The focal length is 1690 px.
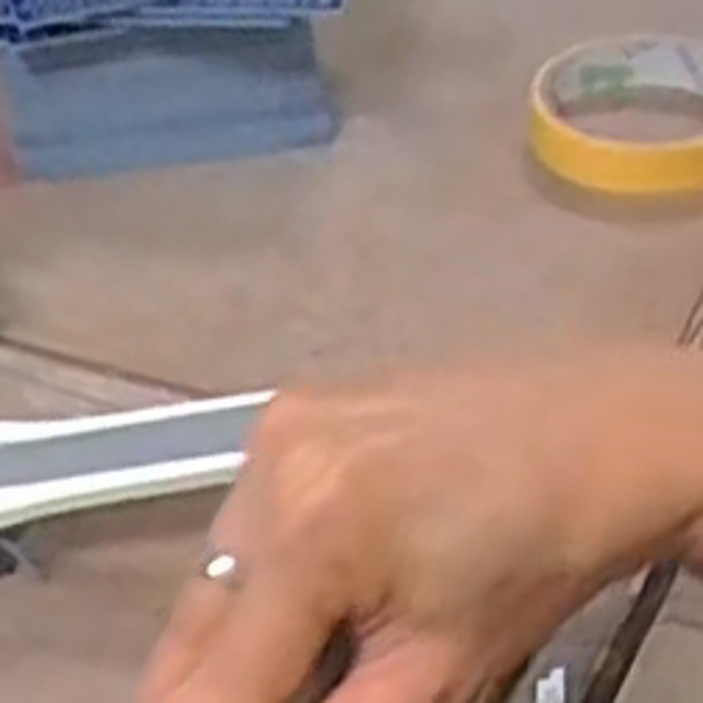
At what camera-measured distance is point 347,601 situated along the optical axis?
1.088 feet

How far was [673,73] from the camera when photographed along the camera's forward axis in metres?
0.70

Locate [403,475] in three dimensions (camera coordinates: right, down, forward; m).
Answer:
(0.010, 0.024, 0.328)

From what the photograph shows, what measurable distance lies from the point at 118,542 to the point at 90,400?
3.33 inches

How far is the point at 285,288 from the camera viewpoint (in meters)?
0.61

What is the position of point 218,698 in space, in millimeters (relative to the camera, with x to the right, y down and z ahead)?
(-27, 71, 340)

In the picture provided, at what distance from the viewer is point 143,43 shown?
25.46 inches

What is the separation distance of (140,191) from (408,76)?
126mm

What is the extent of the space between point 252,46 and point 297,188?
2.27 inches

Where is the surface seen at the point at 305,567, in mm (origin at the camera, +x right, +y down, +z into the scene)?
(-9, 42, 328)

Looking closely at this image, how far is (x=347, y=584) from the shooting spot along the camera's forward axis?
12.94 inches

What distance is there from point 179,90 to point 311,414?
13.64 inches

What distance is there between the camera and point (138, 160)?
2.242ft

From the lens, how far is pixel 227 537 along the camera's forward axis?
35.3 cm

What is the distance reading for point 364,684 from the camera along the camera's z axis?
346 millimetres

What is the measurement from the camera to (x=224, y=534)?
1.158 ft

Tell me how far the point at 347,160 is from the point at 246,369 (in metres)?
0.11
